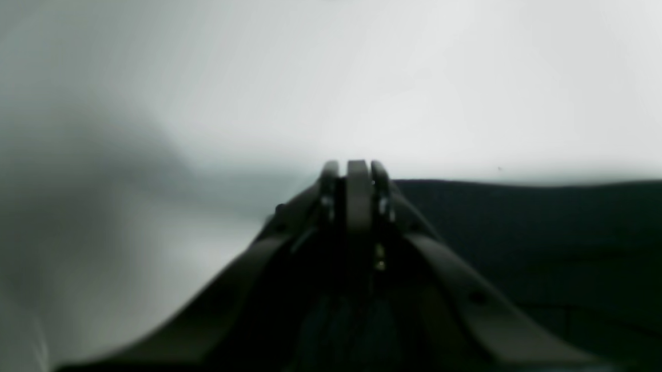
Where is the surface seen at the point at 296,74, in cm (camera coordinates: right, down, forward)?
(-2.8, -9.4, 26.3)

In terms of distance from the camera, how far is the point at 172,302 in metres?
0.217

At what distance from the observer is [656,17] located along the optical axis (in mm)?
302

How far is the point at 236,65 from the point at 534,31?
11.05 inches

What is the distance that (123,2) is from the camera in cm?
27.2

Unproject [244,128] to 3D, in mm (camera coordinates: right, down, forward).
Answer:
(-67, -45, 249)

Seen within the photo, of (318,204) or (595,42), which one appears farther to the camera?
(595,42)

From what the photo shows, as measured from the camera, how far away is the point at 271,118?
0.252 meters

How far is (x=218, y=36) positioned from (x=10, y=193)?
0.191m

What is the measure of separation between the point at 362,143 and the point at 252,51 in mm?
122

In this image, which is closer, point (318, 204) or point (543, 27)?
point (318, 204)

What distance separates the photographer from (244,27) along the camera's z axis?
272mm

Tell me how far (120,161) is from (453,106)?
0.878 feet

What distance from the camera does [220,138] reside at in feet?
0.809

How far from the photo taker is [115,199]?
23.2cm

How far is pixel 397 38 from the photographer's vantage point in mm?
275

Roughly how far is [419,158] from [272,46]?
15.7 cm

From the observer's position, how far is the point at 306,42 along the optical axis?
27.1cm

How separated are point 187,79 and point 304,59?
0.097m

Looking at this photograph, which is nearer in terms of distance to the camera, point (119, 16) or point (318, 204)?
point (318, 204)

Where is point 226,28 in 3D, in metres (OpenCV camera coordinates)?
(-0.090, -0.135, 0.271)
